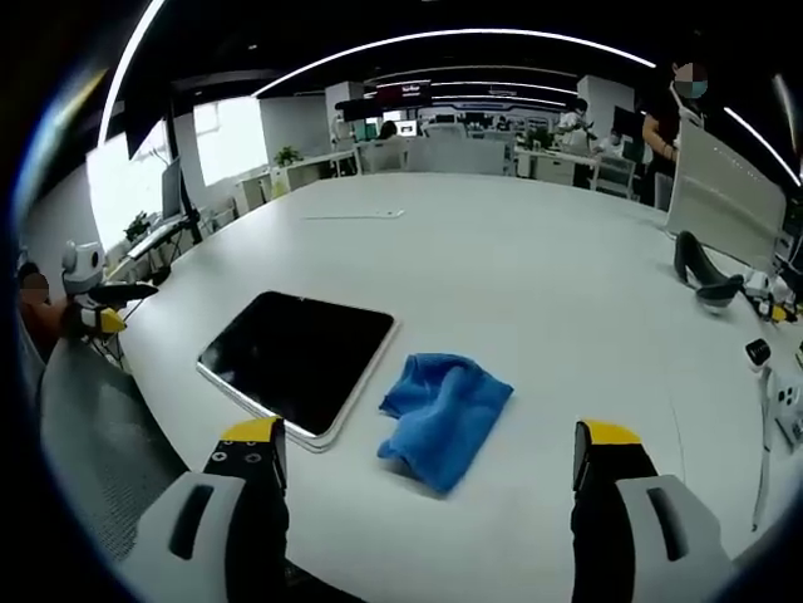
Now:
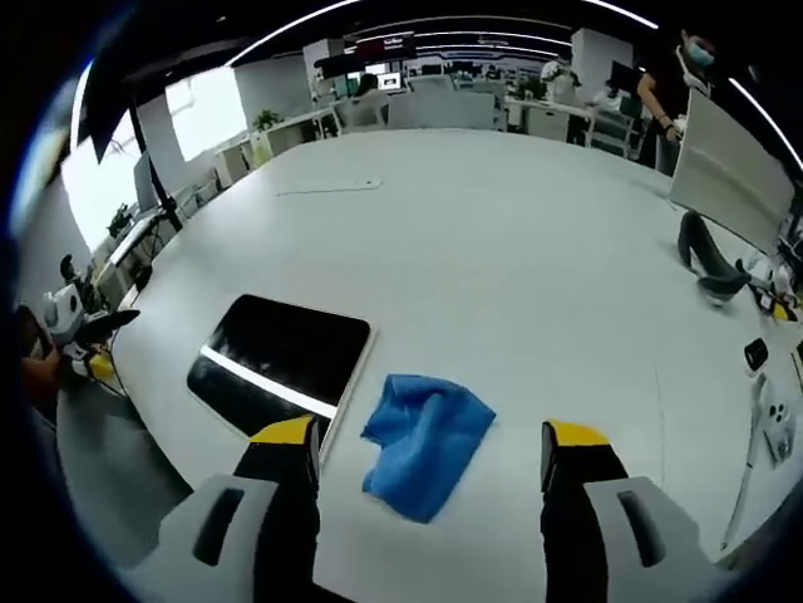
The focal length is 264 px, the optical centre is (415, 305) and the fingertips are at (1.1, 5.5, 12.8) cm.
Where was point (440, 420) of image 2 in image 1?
[460, 391]
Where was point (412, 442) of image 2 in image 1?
[433, 408]
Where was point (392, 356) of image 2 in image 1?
[412, 347]
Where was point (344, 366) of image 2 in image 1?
[366, 349]
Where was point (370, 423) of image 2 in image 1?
[391, 393]
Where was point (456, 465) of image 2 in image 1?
[475, 436]
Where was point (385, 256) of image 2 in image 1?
[407, 269]
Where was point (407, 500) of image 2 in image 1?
[427, 463]
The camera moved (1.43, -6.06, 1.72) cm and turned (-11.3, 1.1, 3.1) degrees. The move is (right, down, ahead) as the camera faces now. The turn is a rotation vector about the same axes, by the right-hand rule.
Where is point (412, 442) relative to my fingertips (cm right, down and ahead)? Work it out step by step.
In image 1: (433, 408)
Lens distortion: too large to triangulate
Depth by eye: about 16.8 cm
Right of the camera: about -0.2 cm
Down from the camera: about 9.7 cm
Offset = (right, down, depth) - fingertips = (-0.2, 9.7, 16.8) - (1.1, 5.5, 12.8) = (-1.3, 4.2, 4.0) cm
Is that point where the fingertips would close? no
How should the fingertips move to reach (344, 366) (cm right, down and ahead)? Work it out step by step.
In image 1: (366, 349)
Lens distortion: small
With the camera's turn undone = (366, 349) rotated by (11.3, -1.1, -3.1) degrees = (362, 299)
Parallax in y = 299 - 366 = -67 px
Pixels from centre = 299 - 305 = -6 px
Depth = (focal length * move down - pixels from centre * move ahead) / parallax = (264 * (-6.06) - (-6) * 1.72) / (-67) = (-1599.84 - (-10.32)) / (-67) = -1589.52 / (-67) = 23.7 cm
Right of the camera: about -6.7 cm
Down from the camera: about 5.7 cm
Offset = (right, down, depth) - fingertips = (-6.7, 5.7, 23.7) - (1.1, 5.5, 12.8) = (-7.8, 0.2, 10.9) cm
Is that point where the fingertips would close? no
